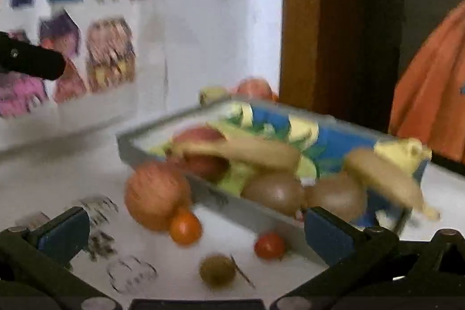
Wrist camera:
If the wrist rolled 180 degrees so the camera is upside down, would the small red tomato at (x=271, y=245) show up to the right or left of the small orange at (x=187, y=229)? Left.
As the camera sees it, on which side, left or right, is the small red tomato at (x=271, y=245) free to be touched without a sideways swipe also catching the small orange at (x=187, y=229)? Right.
